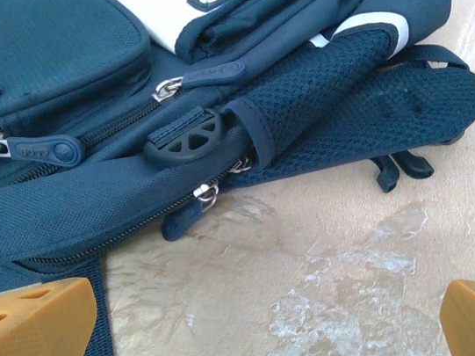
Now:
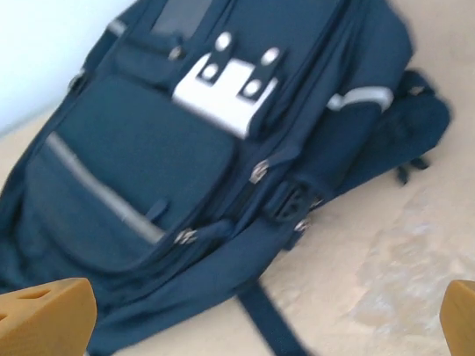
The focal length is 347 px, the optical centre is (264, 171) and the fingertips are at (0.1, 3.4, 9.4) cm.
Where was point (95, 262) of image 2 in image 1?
out of view
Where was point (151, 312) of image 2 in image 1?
out of view
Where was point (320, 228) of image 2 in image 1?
[237, 220]
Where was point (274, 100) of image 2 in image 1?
[234, 8]
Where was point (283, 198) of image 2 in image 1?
[185, 128]
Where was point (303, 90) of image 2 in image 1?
[282, 13]
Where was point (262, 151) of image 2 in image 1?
[188, 71]
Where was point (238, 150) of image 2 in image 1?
[153, 59]
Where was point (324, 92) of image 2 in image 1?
[311, 22]
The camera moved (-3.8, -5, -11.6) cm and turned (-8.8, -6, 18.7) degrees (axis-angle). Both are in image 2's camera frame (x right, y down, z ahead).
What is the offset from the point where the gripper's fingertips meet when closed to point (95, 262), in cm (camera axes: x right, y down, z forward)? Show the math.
Same point in image 1: out of view, so can't triangulate
Estimated depth: about 27.9 cm
Right of the camera: about -13.8 cm
Down from the camera: about 7.4 cm
From the fingertips = (right, down, depth) - fingertips = (-13.8, 7.4, 27.9) - (0.1, 3.4, 9.4) = (-13.9, 4.0, 18.5) cm
Would the fingertips close on that exact spot? no
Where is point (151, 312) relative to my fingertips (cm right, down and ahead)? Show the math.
Same point in image 1: out of view, so can't triangulate
Estimated depth: about 27.0 cm
Right of the camera: about -8.9 cm
Down from the camera: about 11.1 cm
From the fingertips = (right, down, depth) - fingertips = (-8.9, 11.1, 27.0) - (0.1, 3.4, 9.4) = (-9.0, 7.7, 17.6) cm
Would the fingertips close on that exact spot? no
